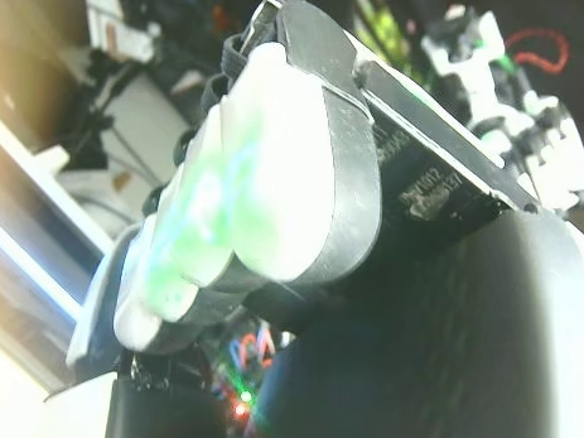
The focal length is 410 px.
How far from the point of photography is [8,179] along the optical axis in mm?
469

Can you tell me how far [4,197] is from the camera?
1.500 feet

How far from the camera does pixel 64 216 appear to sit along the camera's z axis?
488 millimetres

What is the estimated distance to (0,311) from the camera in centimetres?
41.6

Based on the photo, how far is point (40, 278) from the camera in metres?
0.45
